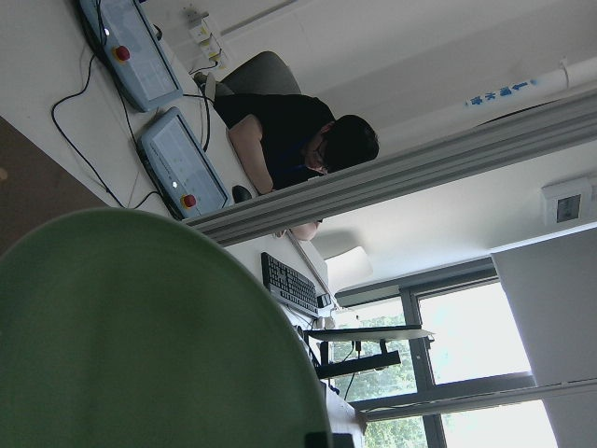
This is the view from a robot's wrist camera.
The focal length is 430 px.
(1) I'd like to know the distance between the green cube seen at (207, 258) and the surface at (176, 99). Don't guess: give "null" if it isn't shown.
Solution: null
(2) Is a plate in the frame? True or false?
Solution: True.
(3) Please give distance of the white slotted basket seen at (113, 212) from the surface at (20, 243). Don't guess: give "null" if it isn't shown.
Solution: null
